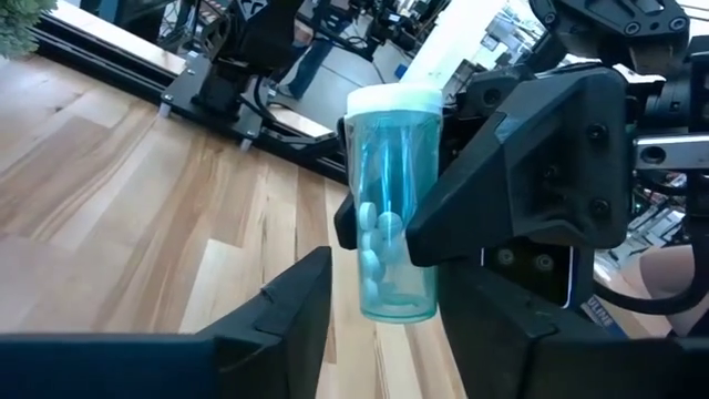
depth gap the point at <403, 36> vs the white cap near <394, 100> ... 1.334 meters.
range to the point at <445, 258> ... 0.099 meters.
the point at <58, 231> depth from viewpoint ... 0.271 meters.
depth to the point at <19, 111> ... 0.339 meters.
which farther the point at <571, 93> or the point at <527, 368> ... The point at <571, 93>.
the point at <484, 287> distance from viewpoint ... 0.078 meters.
